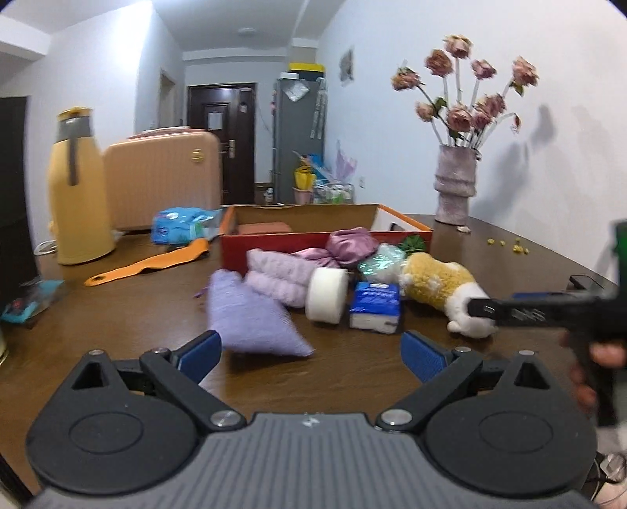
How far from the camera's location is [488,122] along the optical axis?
61.9 cm

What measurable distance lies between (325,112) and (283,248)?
306.0 cm

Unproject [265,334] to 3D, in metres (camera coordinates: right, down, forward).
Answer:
(-0.041, 0.064, 0.250)

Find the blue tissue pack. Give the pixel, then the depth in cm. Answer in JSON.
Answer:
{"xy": [376, 305], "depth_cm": 30.9}

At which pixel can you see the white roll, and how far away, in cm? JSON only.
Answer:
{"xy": [327, 296], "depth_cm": 29.5}

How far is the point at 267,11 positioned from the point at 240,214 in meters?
3.455

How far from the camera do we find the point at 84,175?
1.338 ft

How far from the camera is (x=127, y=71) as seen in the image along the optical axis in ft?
6.463

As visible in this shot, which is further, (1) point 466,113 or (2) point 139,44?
(2) point 139,44

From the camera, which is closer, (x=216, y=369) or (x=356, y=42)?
(x=216, y=369)

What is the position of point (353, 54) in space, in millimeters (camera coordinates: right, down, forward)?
(347, -1733, 1990)

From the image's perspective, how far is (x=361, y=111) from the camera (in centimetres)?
201.5

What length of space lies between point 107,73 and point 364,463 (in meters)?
3.348

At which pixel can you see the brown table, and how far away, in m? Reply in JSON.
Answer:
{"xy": [118, 298], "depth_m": 0.344}

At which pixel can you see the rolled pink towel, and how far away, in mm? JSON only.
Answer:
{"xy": [279, 273], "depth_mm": 344}

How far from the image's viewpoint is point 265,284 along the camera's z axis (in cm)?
34.5

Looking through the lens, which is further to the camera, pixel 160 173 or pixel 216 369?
pixel 160 173

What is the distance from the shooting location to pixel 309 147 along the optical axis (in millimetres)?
3104

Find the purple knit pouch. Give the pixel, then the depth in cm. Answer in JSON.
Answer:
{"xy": [255, 317], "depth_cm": 26.3}

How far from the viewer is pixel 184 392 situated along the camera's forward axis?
0.068 m

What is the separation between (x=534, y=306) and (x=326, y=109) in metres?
3.254

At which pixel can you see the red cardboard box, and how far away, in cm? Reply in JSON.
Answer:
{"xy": [274, 245], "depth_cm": 39.6}

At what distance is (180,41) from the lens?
3.010 meters
